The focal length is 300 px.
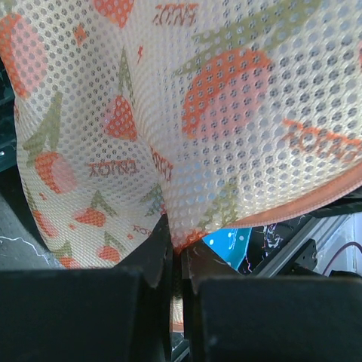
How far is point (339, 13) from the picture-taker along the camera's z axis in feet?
0.245

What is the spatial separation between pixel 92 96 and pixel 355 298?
0.462ft

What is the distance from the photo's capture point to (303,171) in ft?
0.297

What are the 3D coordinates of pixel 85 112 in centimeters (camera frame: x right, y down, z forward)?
(-4.9, -3.5, 14.9)

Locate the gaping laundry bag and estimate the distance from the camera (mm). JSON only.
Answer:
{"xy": [243, 113], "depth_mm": 89}

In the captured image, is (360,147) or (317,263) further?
(317,263)

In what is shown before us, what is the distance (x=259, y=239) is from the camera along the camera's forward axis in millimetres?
493

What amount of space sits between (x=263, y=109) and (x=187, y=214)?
0.140 ft

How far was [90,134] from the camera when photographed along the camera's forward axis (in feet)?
0.502

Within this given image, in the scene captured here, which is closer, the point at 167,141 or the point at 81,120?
the point at 167,141

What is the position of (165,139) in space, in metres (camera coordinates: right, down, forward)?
(-0.006, -0.015, 0.107)

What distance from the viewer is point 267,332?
0.098 ft

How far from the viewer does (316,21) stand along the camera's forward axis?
7.7 centimetres

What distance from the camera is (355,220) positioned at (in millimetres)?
755

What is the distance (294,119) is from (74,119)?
0.363 ft

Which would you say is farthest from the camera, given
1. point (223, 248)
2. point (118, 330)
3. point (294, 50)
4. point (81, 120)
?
point (223, 248)

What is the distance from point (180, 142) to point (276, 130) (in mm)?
33

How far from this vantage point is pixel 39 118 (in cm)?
15.3
